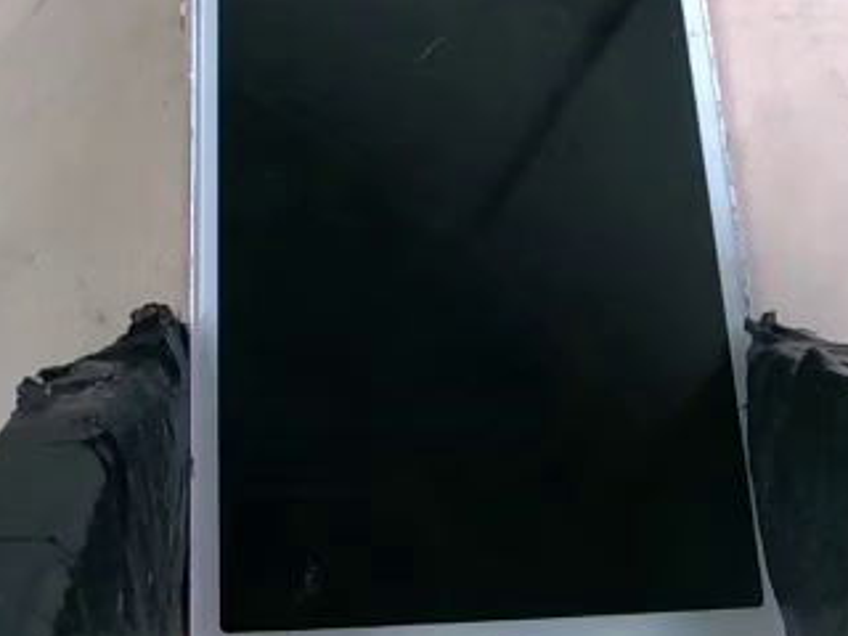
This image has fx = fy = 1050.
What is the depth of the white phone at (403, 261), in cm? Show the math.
Physical size ≈ 5.3 cm
Edges: (192, 261), (740, 261)
Size in pixels = 740 - 192 = 548 px
Distance = focal length · physical size / size in pixels = 1050 · 5.3 / 548 = 10.2 cm
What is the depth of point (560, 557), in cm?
9.2
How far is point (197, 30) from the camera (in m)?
0.107
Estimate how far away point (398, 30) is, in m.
0.108
